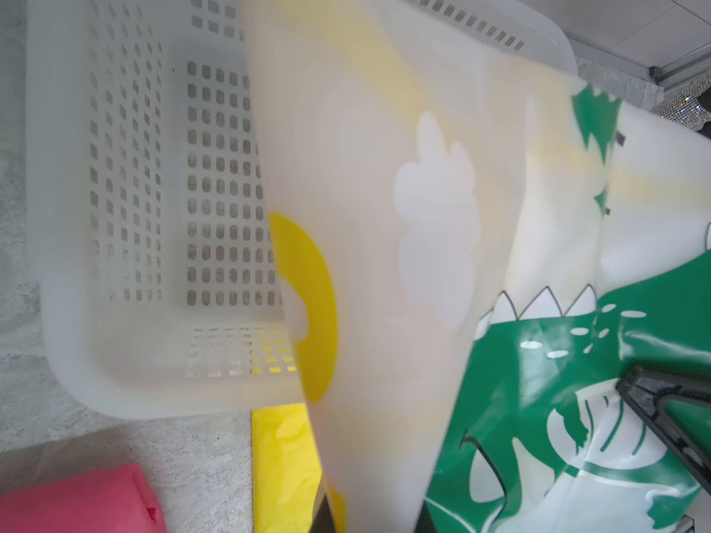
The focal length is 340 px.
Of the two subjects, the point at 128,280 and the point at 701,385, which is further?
the point at 128,280

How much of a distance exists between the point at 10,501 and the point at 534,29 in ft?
1.527

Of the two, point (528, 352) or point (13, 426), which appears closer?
point (528, 352)

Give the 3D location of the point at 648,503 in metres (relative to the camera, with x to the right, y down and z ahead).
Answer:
(0.147, 0.111, 0.150)

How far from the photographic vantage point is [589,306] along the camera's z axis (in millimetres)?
129

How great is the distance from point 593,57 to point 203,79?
0.519m

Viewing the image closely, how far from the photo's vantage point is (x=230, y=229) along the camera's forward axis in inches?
10.61

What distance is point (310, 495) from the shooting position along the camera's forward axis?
0.272 metres

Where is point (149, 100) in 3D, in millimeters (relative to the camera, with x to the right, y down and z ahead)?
(-128, -97, 229)

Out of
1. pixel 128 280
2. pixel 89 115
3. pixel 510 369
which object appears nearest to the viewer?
pixel 510 369

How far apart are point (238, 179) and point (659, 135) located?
255 millimetres

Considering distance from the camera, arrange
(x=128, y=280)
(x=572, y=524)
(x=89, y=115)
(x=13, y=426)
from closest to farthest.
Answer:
(x=572, y=524), (x=89, y=115), (x=128, y=280), (x=13, y=426)

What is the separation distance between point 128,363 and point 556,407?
19.7 centimetres

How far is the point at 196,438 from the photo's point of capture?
0.851ft

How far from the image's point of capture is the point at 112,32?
187mm

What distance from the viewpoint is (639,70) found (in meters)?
0.526

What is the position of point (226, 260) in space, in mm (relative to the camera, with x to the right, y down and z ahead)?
(-98, -3, 267)

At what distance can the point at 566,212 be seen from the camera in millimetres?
117

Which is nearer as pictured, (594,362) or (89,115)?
(594,362)

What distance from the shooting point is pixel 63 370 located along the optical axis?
149mm

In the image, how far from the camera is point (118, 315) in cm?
18.3

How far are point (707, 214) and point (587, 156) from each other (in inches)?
2.71

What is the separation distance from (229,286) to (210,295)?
1.4 centimetres
